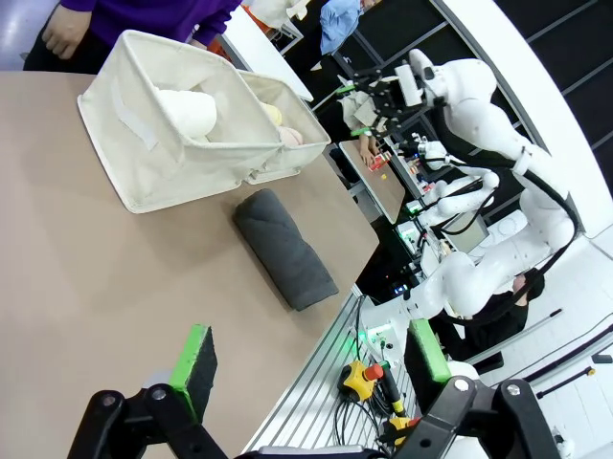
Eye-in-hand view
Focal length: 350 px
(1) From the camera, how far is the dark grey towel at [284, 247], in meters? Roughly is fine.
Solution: Around 0.55 m.
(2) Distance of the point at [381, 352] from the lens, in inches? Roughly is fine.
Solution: Around 40 in.
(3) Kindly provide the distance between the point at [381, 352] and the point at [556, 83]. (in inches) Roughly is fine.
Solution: Around 164 in.
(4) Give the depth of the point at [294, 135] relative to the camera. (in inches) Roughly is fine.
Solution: Around 34 in.
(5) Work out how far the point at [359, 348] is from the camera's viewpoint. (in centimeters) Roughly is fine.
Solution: Around 99 cm.
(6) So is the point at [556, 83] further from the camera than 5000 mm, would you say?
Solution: No.
